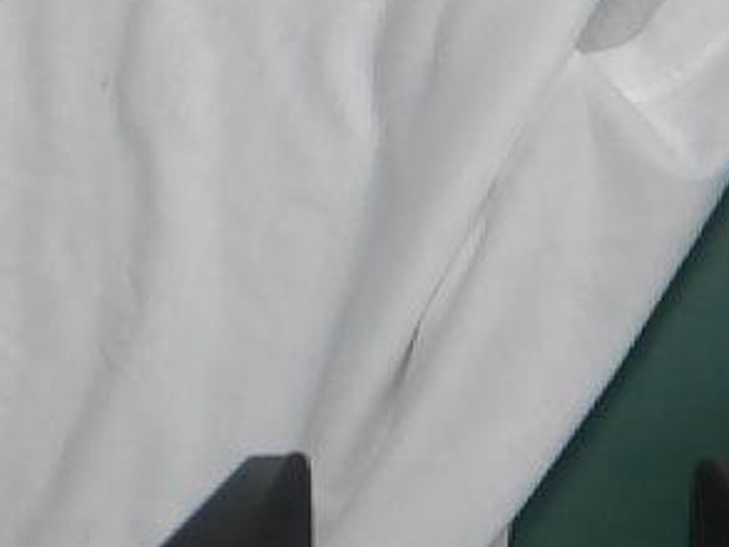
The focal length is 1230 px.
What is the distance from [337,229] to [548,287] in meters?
0.070

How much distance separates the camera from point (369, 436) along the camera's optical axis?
372mm

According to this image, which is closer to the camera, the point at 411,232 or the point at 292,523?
the point at 292,523

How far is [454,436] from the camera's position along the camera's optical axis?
0.354m

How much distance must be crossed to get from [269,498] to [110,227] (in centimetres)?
31.0

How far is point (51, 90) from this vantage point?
0.422 m

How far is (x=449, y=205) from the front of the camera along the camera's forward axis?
368mm

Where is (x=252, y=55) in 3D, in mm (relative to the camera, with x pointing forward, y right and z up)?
(401, -36, 71)

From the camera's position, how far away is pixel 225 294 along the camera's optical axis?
1.278 ft

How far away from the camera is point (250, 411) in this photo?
38.2 cm

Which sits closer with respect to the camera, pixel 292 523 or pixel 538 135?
pixel 292 523

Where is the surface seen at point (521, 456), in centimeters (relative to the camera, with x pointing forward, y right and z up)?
(34.6, 4.4, -5.2)

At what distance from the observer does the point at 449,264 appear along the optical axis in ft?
1.197

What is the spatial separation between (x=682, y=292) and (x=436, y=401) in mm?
78

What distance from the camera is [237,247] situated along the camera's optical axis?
39.1 centimetres

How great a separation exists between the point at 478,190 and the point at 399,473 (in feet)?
0.284

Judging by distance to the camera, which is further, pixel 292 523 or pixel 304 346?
pixel 304 346

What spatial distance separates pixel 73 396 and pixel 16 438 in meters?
0.023

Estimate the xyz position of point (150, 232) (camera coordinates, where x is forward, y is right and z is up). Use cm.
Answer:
(40.2, -6.8, 1.3)

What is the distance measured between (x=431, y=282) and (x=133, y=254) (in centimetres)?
10.0

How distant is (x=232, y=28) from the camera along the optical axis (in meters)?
0.405
